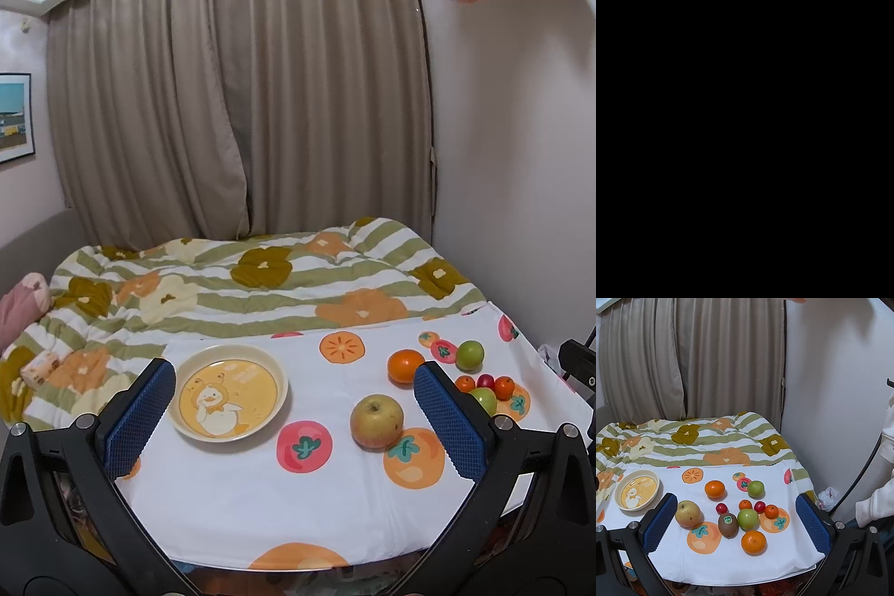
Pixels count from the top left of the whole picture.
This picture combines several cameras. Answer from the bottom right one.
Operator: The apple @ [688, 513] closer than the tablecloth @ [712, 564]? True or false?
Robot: false
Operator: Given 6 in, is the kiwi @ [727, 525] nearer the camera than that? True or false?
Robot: false
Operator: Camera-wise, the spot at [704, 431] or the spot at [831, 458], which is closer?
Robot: The spot at [831, 458] is closest.
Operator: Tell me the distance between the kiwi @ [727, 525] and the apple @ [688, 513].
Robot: Looks like 3.9 in.
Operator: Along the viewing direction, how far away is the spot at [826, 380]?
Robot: The depth is 29.4 in.
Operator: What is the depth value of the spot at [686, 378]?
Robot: Roughly 45.8 in.
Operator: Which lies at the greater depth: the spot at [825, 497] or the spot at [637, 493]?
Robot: Probably the spot at [825, 497].
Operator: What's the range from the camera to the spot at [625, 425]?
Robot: The spot at [625, 425] sits about 45.2 in away.
